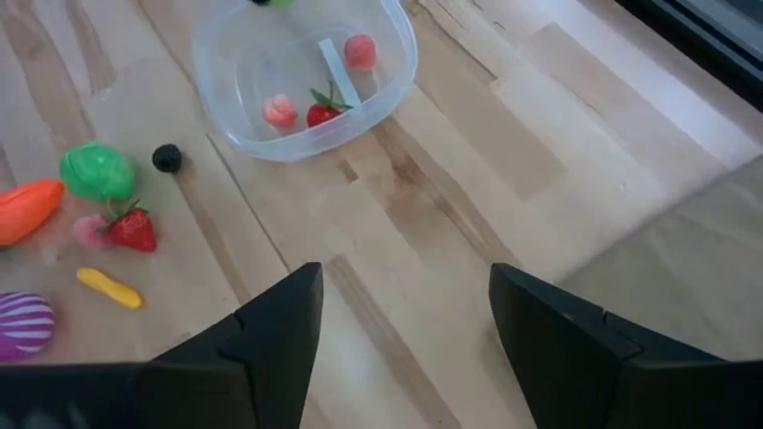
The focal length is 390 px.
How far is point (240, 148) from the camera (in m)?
0.298
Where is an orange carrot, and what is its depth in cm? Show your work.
Location: (30, 201)
Edges: (22, 186), (36, 229)
Span in the image = √((36 − 22)² + (229 − 186)²) = 45 px
Physical span ≈ 3.8 cm
Depth = focal length × physical span ÷ span in the image = 390 × 3.8 ÷ 45 = 32.9 cm
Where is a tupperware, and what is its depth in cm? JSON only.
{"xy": [268, 48], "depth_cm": 37.4}
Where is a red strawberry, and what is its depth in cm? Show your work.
Location: (131, 230)
Edges: (129, 247), (139, 209)
Span in the image = √((139 − 129)² + (247 − 209)²) = 39 px
Physical span ≈ 3.1 cm
Depth = focal length × physical span ÷ span in the image = 390 × 3.1 ÷ 39 = 31.0 cm
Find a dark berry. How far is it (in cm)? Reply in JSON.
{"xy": [168, 156], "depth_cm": 33.0}
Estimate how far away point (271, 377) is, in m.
0.066
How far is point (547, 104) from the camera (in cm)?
31.7
